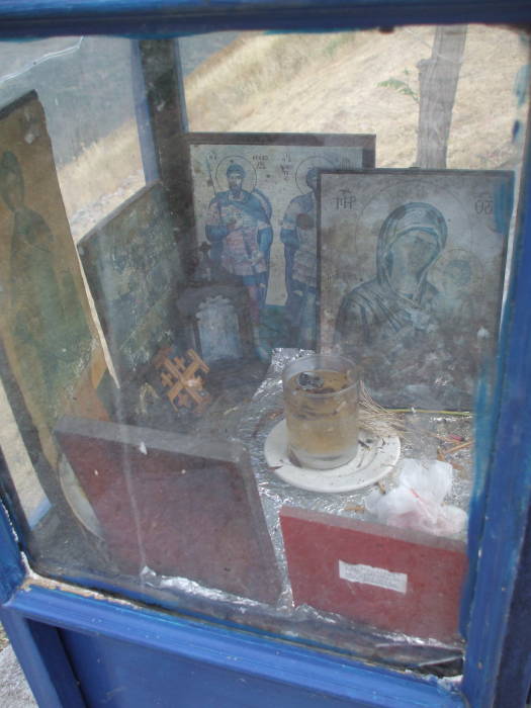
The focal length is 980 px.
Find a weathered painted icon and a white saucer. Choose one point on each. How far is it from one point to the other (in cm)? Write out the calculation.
Weathered painted icon: at (415, 279), depth: about 97.4 cm
White saucer: at (338, 477), depth: about 98.8 cm
Difference in the image plane: about 21.3 cm
Depth difference = 98.8 - 97.4 = 1.4 cm
Straight-line distance = sqrt(difference in the image plane^2 + depth difference^2) = sqrt(21.3^2 + 1.4^2) = 21.3 cm
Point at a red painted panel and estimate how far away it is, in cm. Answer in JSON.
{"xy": [175, 505], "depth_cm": 88.1}
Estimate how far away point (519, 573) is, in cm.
74.3
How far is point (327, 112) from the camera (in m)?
1.034
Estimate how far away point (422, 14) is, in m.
0.639
